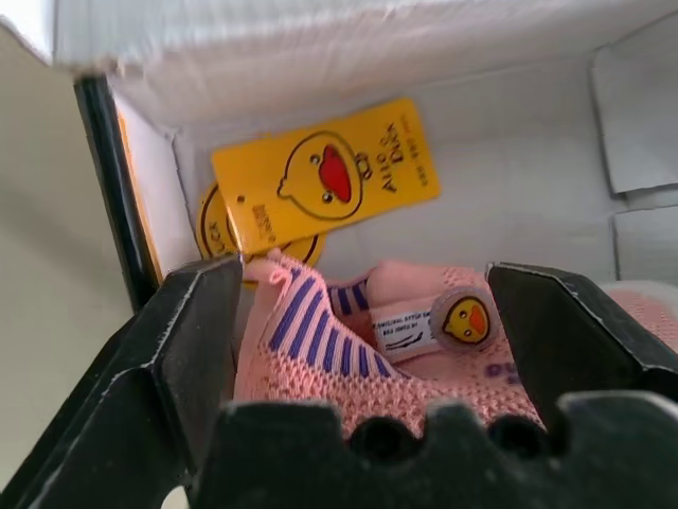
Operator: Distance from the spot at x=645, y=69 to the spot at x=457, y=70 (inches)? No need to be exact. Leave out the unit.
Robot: 3
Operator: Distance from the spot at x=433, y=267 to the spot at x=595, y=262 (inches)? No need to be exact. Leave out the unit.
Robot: 4
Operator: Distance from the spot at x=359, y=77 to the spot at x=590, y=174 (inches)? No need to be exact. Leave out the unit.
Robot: 4
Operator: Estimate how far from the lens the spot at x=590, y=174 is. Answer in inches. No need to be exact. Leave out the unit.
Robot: 7
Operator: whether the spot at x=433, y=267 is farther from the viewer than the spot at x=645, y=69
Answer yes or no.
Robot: no
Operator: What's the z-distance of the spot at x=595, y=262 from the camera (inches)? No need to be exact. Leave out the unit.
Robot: 7
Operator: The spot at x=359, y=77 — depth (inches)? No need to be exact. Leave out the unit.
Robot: 5
